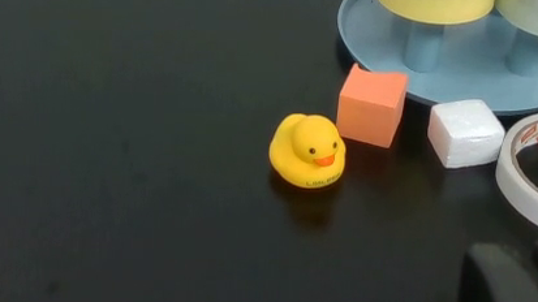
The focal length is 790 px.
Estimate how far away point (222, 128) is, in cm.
53.3
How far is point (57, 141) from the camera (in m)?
0.525
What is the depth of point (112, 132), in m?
0.531
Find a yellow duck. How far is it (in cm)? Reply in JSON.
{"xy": [308, 151], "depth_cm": 47.7}
